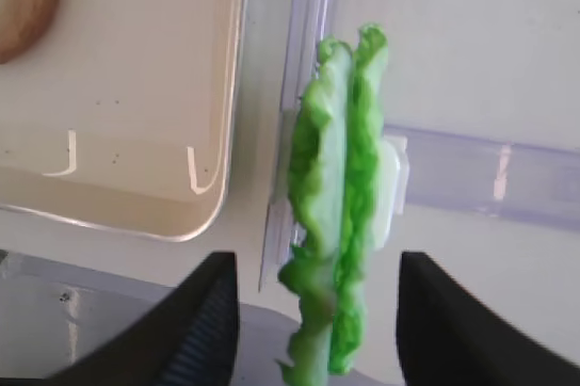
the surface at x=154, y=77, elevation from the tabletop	0.0 cm.
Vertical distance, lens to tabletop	23.2 cm.
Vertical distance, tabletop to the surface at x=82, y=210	2.2 cm.
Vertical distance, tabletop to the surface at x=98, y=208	1.8 cm.
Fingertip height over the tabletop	12.1 cm.
